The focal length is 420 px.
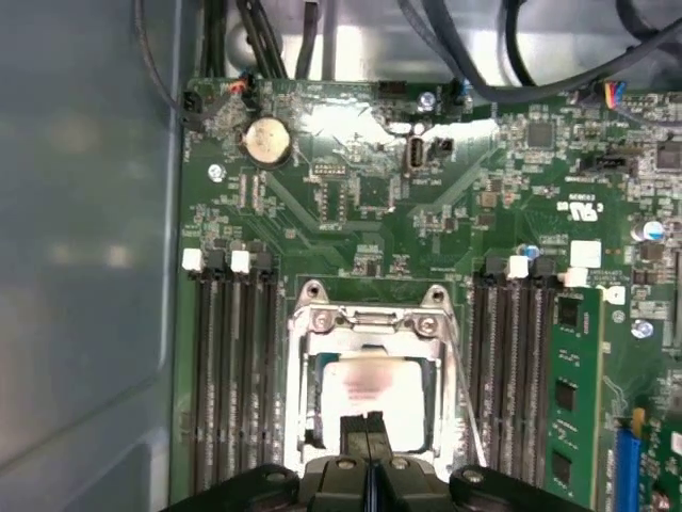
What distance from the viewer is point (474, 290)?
188 mm

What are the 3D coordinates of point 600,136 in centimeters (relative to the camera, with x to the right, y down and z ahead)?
(11.8, -5.6, 18.9)

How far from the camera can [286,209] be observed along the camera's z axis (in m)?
0.192

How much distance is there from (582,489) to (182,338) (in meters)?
0.175

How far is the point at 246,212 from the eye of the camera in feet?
0.632

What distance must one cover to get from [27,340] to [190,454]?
107 millimetres

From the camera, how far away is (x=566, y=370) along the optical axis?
0.172m

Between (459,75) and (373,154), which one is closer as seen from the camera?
(459,75)

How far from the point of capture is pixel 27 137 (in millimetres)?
106

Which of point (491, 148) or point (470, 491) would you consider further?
point (491, 148)

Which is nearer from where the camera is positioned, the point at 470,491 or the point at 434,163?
the point at 470,491

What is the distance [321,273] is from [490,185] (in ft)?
0.282

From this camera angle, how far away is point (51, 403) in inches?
4.60

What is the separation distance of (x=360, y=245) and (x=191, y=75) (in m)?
0.114

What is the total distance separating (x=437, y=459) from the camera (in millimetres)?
185

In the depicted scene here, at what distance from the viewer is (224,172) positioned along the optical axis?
0.630 ft

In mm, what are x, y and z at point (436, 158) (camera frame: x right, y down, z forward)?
(44, -46, 190)

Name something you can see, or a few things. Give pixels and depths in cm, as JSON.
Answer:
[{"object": "green circuit board", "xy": [352, 204], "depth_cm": 19.1}, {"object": "square cpu", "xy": [373, 385], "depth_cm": 18.2}, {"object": "thin silvery metal cpu cover", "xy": [368, 316], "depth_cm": 18.5}]
